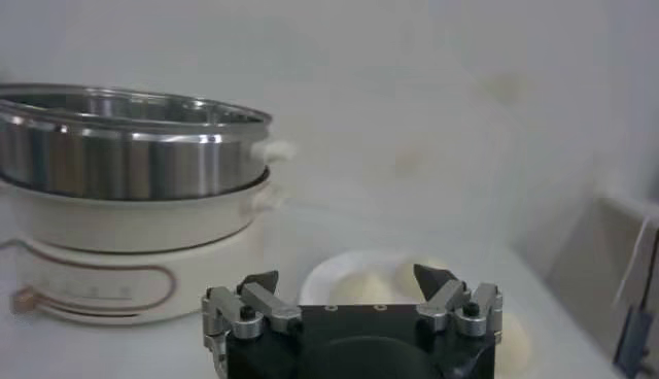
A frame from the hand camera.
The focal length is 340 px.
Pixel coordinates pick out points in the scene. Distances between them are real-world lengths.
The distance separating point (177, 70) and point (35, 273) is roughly 0.535m.
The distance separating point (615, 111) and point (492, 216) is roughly 0.298m.
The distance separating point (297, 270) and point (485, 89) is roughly 0.498m.
